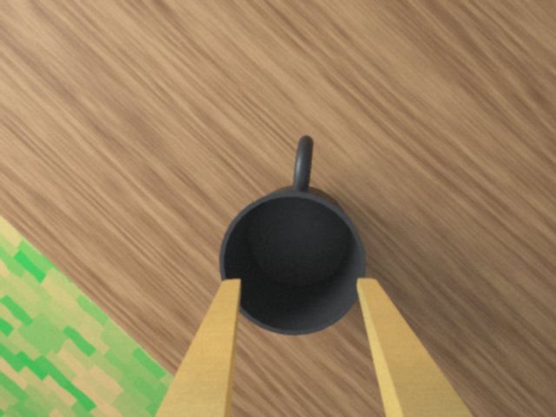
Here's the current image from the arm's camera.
How far would the fingers have to move in a straight line to touch the mug at (294, 255)? No need to be exact.
16 centimetres
I need to know which of the spot at (531, 303) and the spot at (20, 76) is closer to the gripper fingertips.
the spot at (531, 303)
The spot at (346, 16), left or right of the fingertips, and how much? No need to be exact.
5 centimetres right
Along the gripper's forward direction, how far do the fingertips have left to the spot at (346, 16)? No need to be exact.
22 centimetres
